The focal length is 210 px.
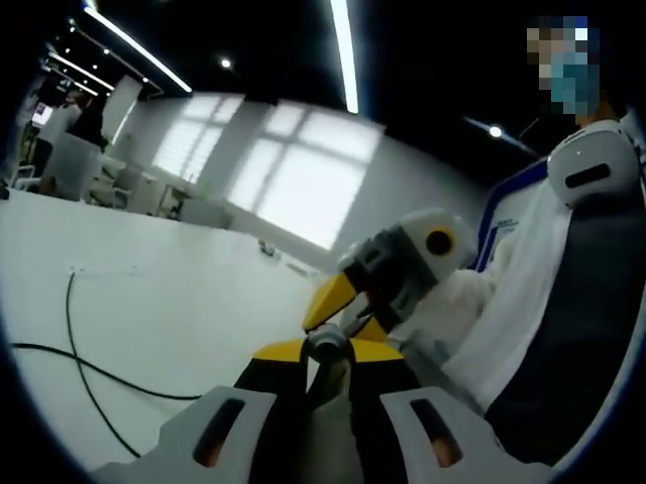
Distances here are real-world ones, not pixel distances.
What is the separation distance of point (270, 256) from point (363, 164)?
1.621 meters

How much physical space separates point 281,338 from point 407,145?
8.684ft

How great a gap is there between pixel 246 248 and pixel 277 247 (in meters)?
1.082

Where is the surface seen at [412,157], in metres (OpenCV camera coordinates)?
(1.085, -1.079, 2.381)

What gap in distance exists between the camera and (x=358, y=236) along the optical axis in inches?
96.83

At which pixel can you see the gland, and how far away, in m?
[328,346], 0.107 m

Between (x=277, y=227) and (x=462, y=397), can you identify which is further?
(x=277, y=227)

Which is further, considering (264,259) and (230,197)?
(230,197)

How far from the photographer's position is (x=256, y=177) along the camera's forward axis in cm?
262.4

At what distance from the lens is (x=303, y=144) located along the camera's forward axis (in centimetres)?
255.3

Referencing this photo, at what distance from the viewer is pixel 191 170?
2.762 meters

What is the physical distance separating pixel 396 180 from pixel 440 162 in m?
0.695

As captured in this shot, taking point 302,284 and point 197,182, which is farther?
point 197,182

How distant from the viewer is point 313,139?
8.329ft

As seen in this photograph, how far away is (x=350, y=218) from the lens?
247.4cm

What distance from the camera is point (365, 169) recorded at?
96.62 inches

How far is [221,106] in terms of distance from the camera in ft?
8.948

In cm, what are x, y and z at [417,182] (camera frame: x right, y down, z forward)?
(111.7, -75.4, 237.1)
